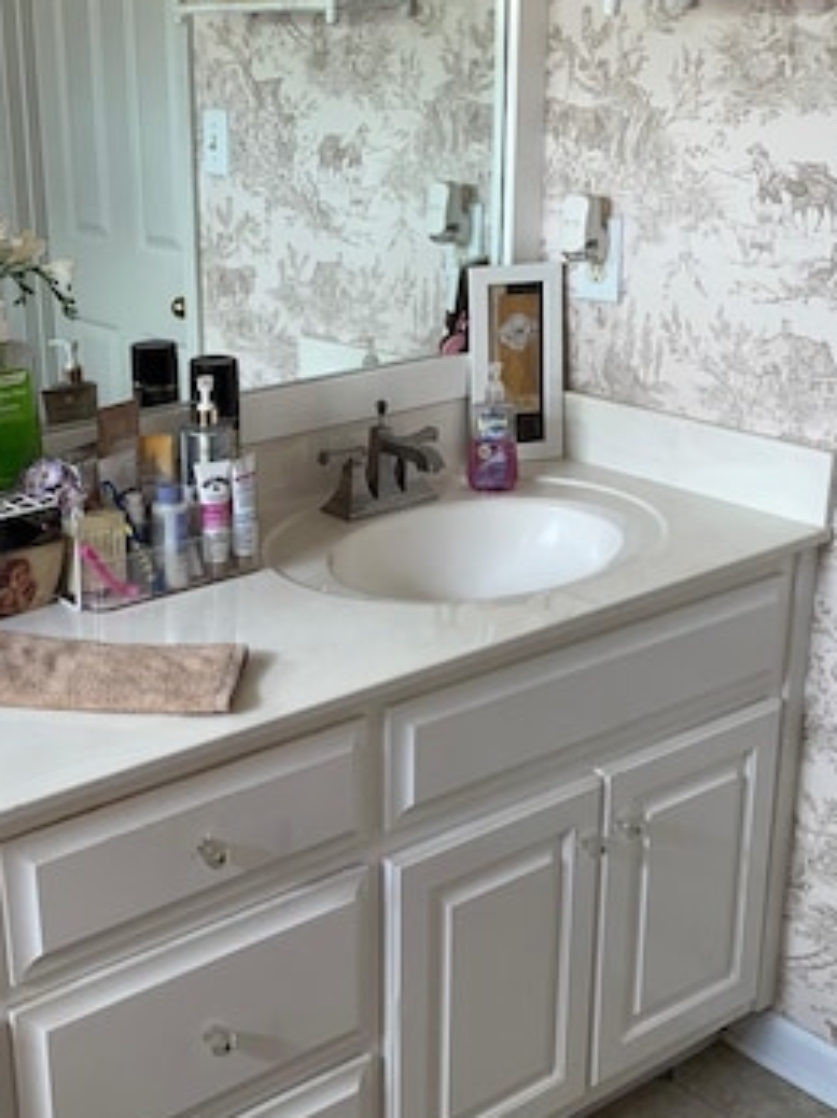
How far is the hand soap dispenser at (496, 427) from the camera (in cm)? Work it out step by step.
Opposite edges: (493, 360), (493, 494)
True size ≈ 18.4 cm
Apparent size = 494 - 360 = 134 px
Focal length ≈ 1610 px
Depth = focal length * true size / apparent size = 1610 * 18.4 / 134 = 221.1 cm
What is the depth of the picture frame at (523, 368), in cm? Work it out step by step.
Opposite edges: (526, 262), (525, 458)
True size ≈ 27.8 cm
Apparent size = sqrt((526 - 525)^2 + (458 - 262)^2) = 196 px
Depth = focal length * true size / apparent size = 1610 * 27.8 / 196 = 228.4 cm
